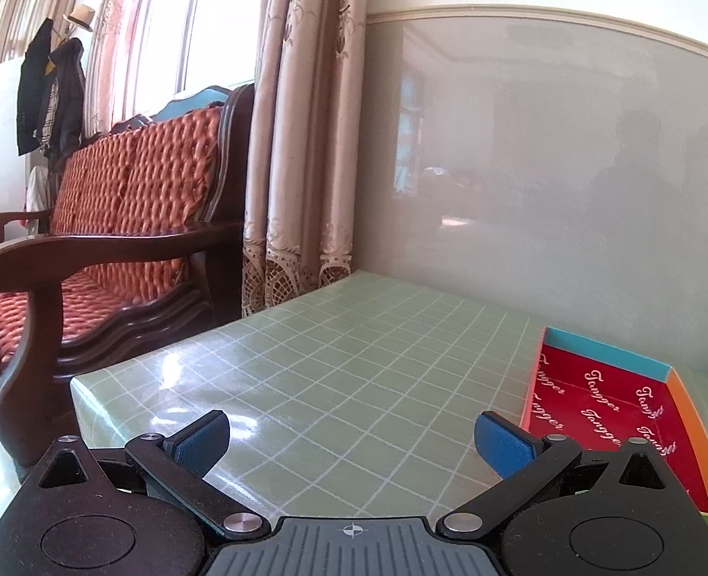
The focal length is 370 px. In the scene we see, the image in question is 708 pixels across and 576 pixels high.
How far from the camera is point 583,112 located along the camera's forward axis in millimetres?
475

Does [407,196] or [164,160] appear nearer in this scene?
[407,196]

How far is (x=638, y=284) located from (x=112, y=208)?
134.1 centimetres

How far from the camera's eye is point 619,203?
47.4 cm

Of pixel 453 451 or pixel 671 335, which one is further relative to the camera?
pixel 671 335

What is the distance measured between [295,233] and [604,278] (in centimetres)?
53.9

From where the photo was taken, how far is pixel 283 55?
1.869 feet

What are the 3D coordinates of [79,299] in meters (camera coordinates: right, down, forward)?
(-0.758, 0.012, 0.834)

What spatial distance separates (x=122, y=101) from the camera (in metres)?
1.413

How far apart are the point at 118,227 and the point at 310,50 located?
75.9 centimetres

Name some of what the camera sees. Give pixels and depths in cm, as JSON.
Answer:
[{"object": "wooden settee", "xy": [103, 258], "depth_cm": 50.5}]

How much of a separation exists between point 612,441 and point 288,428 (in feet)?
0.936

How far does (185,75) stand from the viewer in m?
1.145

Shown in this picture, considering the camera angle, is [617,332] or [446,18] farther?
[446,18]

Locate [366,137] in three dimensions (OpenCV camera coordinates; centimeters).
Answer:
(2.4, -29.7, 69.8)

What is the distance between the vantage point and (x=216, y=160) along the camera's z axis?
73.8 centimetres

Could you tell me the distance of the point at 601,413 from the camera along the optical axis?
29.9 cm

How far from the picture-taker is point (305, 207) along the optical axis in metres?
0.679
